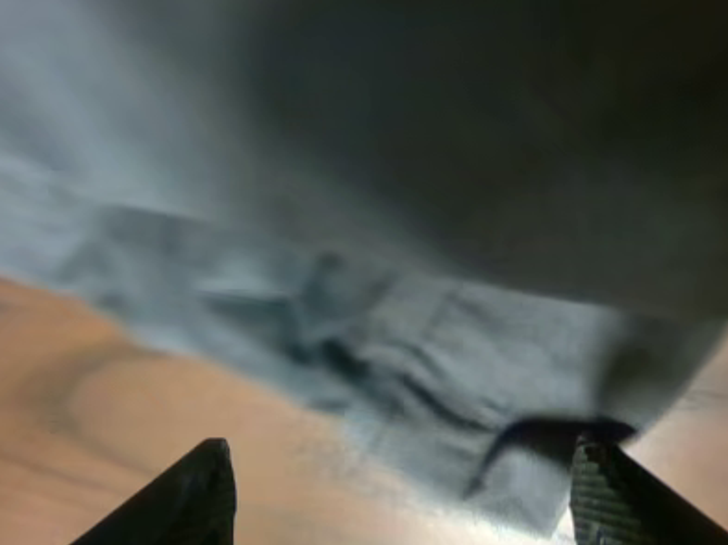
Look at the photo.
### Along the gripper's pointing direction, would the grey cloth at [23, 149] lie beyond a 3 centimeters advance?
yes

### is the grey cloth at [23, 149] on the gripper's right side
no

